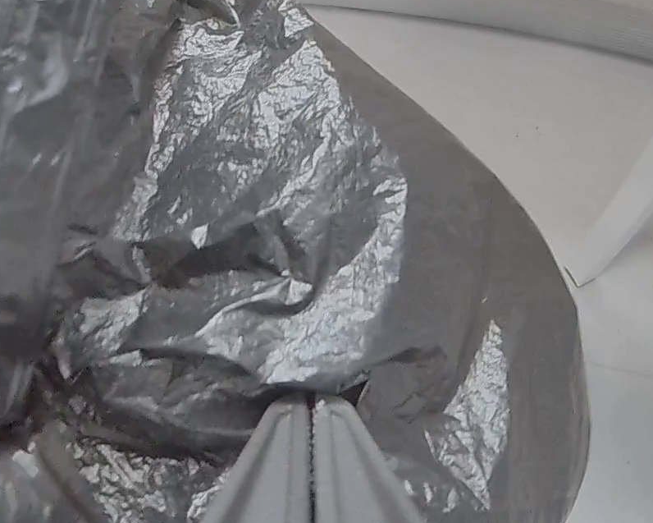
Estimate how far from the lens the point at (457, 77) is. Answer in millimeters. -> Depth: 526 millimeters.
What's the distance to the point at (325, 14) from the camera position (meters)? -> 0.628 meters.
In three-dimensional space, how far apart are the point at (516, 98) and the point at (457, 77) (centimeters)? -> Straight line: 8.4 centimeters.
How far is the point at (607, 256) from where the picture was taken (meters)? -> Maybe 0.339 meters.
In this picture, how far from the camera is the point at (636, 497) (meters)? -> The camera is 0.305 meters from the point at (636, 497).
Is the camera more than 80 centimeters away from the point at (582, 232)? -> No
